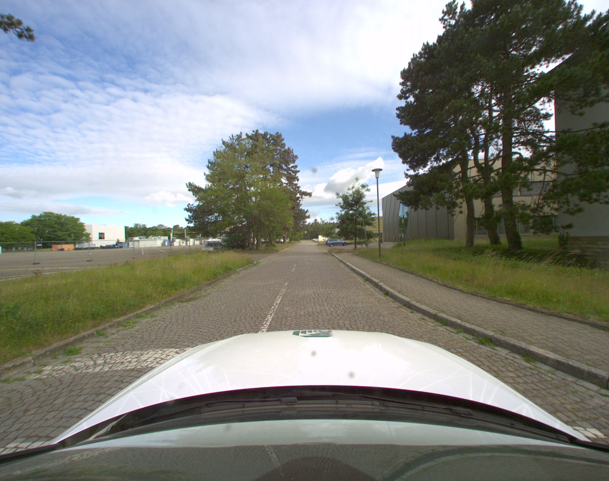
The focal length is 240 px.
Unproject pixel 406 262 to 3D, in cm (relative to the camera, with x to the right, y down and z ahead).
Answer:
(463, 99, 1081)

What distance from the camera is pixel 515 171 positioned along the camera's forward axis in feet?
39.2

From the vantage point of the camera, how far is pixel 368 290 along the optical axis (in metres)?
7.40

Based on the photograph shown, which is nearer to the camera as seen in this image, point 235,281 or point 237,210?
point 235,281

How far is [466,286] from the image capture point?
6.22m

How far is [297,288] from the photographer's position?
7470 millimetres

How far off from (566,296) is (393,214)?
151 feet

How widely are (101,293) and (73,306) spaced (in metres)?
1.72

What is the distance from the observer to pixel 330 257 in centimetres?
2007

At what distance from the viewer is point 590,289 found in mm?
4387

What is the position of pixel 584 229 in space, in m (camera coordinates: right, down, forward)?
(17.45, -0.66, 14.66)

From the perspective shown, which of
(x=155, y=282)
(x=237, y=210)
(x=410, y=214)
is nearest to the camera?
(x=155, y=282)

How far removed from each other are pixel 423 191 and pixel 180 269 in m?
14.1

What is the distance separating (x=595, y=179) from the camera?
9.55 m

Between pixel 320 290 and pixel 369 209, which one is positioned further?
pixel 369 209

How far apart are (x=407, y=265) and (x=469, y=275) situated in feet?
11.8

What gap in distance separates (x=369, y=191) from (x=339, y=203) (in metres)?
3.48

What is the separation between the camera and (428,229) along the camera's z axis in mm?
34329

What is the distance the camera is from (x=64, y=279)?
8.69 metres

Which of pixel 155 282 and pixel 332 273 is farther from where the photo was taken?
pixel 332 273

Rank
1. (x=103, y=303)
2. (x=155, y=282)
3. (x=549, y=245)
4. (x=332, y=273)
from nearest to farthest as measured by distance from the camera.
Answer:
1. (x=103, y=303)
2. (x=155, y=282)
3. (x=332, y=273)
4. (x=549, y=245)

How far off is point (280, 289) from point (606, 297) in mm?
7051

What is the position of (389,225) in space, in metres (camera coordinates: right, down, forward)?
(18.13, -3.23, 51.14)
